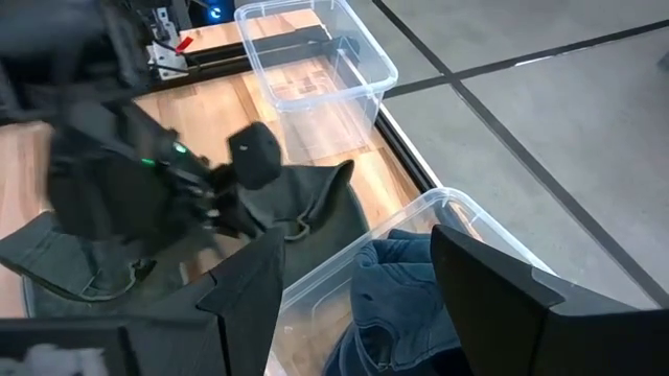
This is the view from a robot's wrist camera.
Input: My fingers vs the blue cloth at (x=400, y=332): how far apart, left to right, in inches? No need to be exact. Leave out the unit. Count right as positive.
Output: 2
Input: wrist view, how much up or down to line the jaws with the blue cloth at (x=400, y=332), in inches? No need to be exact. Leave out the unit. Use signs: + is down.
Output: 6
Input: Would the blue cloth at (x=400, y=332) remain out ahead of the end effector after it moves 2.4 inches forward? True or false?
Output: true
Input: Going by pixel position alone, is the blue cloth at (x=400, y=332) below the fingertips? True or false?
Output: true
